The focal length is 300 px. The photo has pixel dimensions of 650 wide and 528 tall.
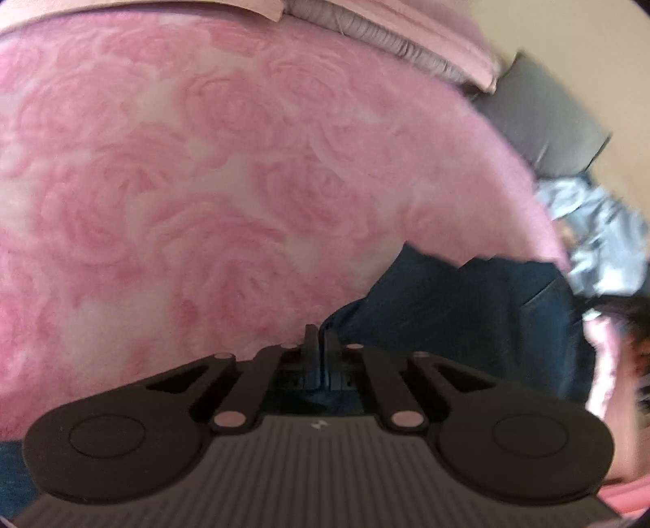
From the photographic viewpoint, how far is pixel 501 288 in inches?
8.25

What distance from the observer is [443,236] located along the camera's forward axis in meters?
0.267

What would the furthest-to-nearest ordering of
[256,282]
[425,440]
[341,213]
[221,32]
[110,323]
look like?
[221,32] > [341,213] > [256,282] > [110,323] > [425,440]

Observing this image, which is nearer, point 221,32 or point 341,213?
point 341,213

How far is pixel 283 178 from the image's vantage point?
0.682ft

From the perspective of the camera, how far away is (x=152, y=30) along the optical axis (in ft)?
0.745

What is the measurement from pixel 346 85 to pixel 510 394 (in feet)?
1.205

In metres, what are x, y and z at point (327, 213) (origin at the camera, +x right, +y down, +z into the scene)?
(0.006, -0.035, 0.211)

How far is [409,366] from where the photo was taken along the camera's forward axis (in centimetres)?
8.9

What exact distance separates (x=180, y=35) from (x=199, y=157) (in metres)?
0.204

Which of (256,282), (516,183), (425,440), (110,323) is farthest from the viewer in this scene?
(516,183)

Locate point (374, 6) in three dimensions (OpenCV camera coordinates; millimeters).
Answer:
(102, -468, 402)

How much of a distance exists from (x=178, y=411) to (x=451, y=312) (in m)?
0.174

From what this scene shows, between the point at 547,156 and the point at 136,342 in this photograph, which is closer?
the point at 136,342

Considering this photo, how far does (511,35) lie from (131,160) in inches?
54.63

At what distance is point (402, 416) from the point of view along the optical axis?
6.1 cm

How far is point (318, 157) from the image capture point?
9.27 inches

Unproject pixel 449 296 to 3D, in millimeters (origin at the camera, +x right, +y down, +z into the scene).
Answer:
(88, 22, 192)

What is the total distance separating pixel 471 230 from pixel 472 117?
1.328 ft

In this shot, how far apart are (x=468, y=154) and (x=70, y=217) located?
0.483m

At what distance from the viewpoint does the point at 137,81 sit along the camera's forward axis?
0.615 feet

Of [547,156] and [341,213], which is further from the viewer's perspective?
[547,156]

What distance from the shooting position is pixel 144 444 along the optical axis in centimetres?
4.7
